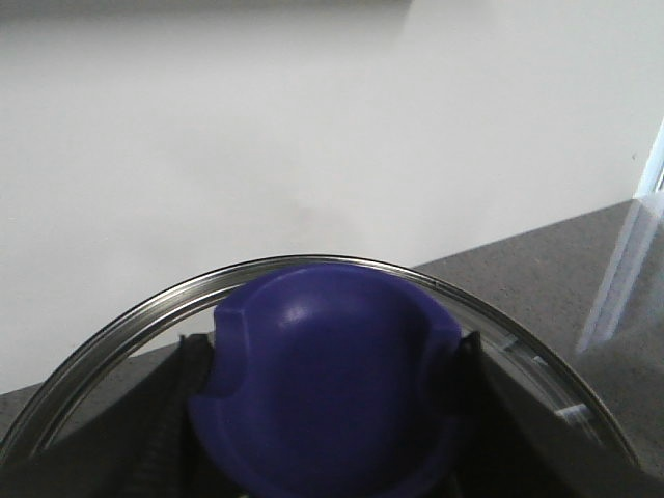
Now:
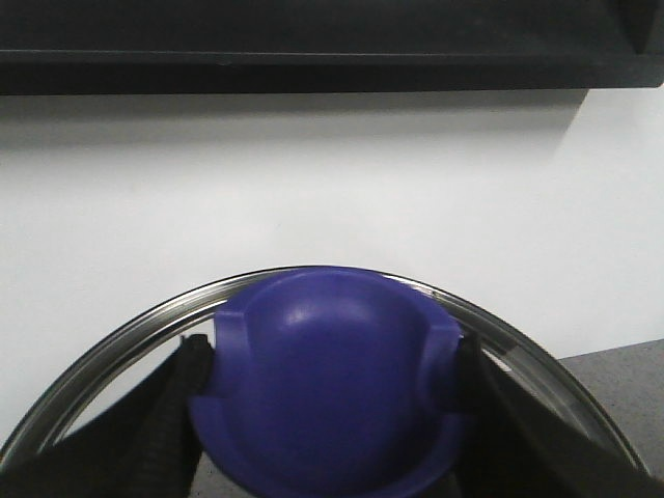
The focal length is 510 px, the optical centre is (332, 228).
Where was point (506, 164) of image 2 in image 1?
[352, 52]
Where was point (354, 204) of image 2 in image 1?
[173, 106]
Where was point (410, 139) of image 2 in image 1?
[232, 21]
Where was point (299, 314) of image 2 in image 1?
moved
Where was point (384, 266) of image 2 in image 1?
[225, 179]
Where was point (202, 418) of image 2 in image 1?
on the gripper
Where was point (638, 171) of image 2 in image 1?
[493, 57]
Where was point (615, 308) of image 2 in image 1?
[479, 206]
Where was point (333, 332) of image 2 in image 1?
moved
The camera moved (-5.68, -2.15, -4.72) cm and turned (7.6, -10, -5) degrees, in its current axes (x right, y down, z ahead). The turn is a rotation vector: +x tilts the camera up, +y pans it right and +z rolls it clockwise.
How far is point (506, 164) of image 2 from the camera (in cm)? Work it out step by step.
Same point in image 1: (352, 52)
Lens distortion: small
Without the rotation = (352, 52) rotated by (-7.6, 10, 5) degrees = (453, 128)
Disparity in x = 453 - 506 = -53 px
Pixels from centre = 453 - 332 = 121 px
Depth = (focal length * move right - pixels from centre * move ahead) / disparity = (510 * (-5.68) - 121 * (-4.72)) / (-53) = (-2896.8 - (-571.12)) / (-53) = -2325.68 / (-53) = 43.9 cm
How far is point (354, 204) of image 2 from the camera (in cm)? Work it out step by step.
Same point in image 1: (173, 106)
Lens distortion: small
Without the rotation = (173, 106) rotated by (-7.6, 10, 5) degrees = (277, 170)
Disparity in x = 277 - 354 = -77 px
Pixels from centre = 277 - 332 = -55 px
Depth = (focal length * move right - pixels from centre * move ahead) / disparity = (510 * (-5.68) - (-55) * (-4.72)) / (-77) = (-2896.8 - 259.6) / (-77) = -3156.4 / (-77) = 41.0 cm
